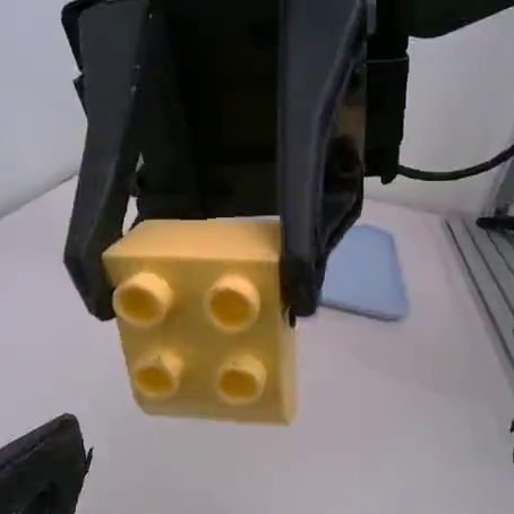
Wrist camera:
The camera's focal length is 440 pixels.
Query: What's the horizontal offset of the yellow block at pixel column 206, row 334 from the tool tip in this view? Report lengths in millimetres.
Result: left 17 mm
